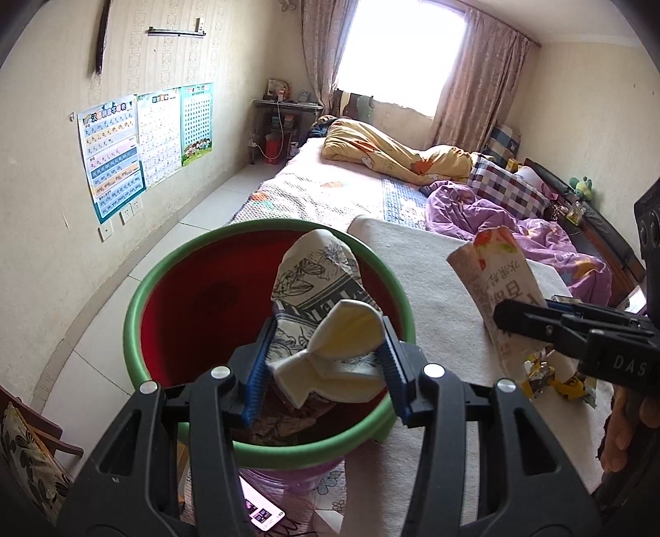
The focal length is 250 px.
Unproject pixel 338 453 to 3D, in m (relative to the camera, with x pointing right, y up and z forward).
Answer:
(0.006, -0.114, 0.117)

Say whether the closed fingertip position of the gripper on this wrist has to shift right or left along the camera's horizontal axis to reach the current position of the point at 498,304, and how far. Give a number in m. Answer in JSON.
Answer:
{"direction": "right", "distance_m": 0.097}

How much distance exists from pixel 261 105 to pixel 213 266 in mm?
2696

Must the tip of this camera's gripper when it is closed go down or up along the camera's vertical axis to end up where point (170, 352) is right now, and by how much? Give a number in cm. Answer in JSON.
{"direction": "down", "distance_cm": 5.5}

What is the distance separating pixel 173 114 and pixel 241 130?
3.466ft

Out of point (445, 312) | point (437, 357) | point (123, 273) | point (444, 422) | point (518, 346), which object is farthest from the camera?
point (123, 273)

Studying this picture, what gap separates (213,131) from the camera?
171.2cm

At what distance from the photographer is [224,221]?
170.9cm

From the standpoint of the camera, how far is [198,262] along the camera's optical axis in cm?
23.8

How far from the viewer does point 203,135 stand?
5.251 feet

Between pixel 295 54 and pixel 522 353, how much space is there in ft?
10.064

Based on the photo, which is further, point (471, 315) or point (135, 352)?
point (471, 315)

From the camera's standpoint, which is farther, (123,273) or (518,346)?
(123,273)

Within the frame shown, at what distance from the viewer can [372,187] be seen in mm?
1400

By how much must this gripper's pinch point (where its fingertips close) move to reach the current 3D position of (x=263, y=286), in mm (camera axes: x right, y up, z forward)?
(-81, 1, 176)

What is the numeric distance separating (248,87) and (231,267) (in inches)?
95.42

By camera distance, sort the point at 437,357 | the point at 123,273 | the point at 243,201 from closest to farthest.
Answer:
1. the point at 437,357
2. the point at 123,273
3. the point at 243,201

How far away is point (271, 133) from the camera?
2523mm

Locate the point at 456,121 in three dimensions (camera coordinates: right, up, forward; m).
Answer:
(1.394, 1.499, 2.232)

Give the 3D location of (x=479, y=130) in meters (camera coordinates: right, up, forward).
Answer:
(1.691, 1.433, 2.225)

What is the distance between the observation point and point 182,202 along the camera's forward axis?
5.278 ft

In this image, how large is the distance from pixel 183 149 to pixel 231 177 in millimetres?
858

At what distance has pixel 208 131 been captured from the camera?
64.49 inches

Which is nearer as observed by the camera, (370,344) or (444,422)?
(444,422)

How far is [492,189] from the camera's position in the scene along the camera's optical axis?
147.3cm

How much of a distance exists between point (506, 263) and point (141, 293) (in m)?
0.260

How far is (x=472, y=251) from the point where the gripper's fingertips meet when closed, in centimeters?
10.5
